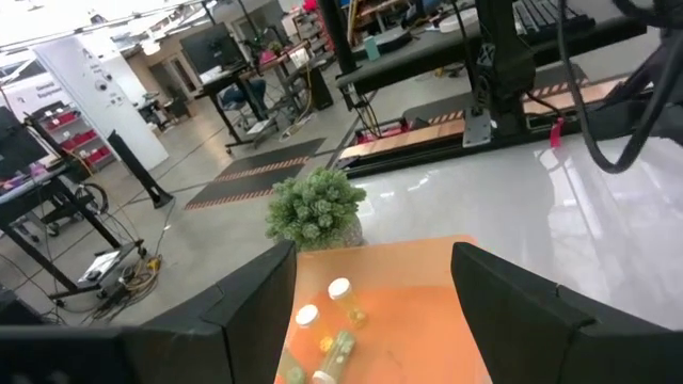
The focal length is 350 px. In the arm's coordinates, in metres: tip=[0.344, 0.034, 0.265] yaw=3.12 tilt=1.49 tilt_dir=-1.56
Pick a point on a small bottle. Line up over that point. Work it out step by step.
Small bottle: at (339, 292)
Going straight down, the gripper lands: below the picture
Offset right in the picture ≈ -0.087 m
Offset up in the picture ≈ 0.220 m
Picture right, in the arm's axes = (cos(yaw), sin(yaw)) = (cos(3.12), sin(3.12)) = (-1.000, 0.022)
Picture up, in the arm's axes = (-sin(yaw), cos(yaw)) = (-0.022, -1.000)
Move = offset right × picture right + offset up × picture up = -0.087 × (-1.000, 0.022) + 0.220 × (-0.022, -1.000) = (0.082, -0.222) m
Goal = tip + move = (0.344, 0.034) + (0.082, -0.222) = (0.426, -0.188) m
Length of the move = √(0.082² + (-0.222)²) = 0.237 m
Lined up before moving (within 0.02 m)? 0.237 ≥ 0.02, so no
